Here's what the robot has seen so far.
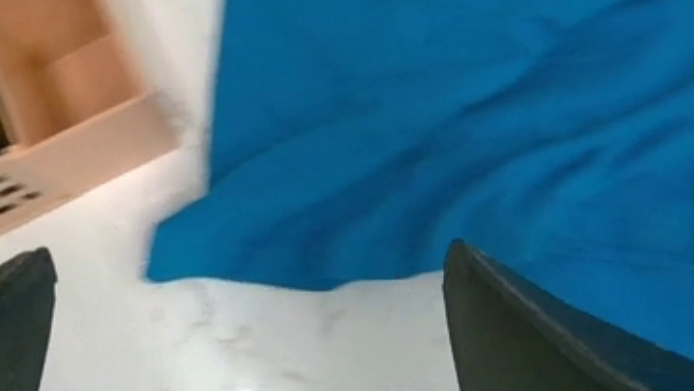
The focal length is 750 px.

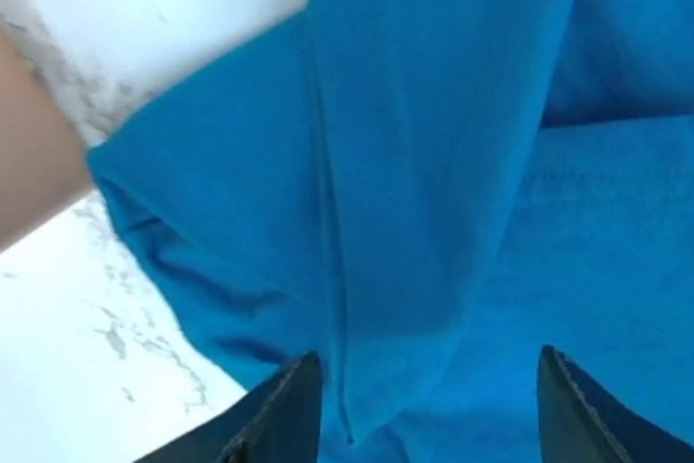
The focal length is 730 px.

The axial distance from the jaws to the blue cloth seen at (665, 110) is six centimetres.
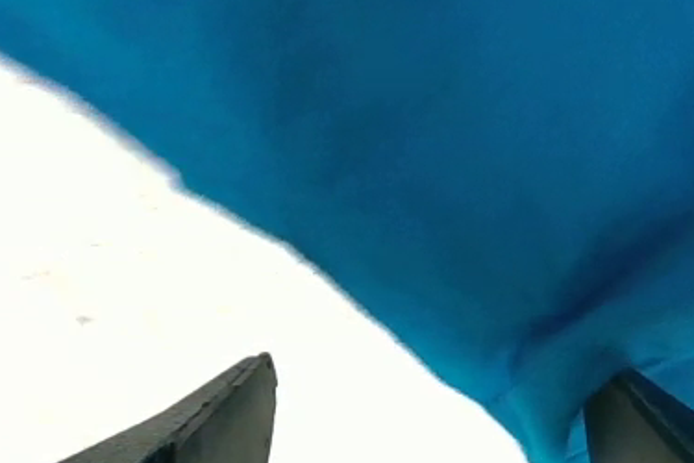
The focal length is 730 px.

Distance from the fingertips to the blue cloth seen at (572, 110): six centimetres.
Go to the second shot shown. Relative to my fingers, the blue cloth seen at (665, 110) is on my right.
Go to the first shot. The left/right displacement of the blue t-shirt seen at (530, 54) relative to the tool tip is fifteen centimetres right.
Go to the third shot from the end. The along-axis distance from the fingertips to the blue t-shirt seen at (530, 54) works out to twenty-two centimetres.
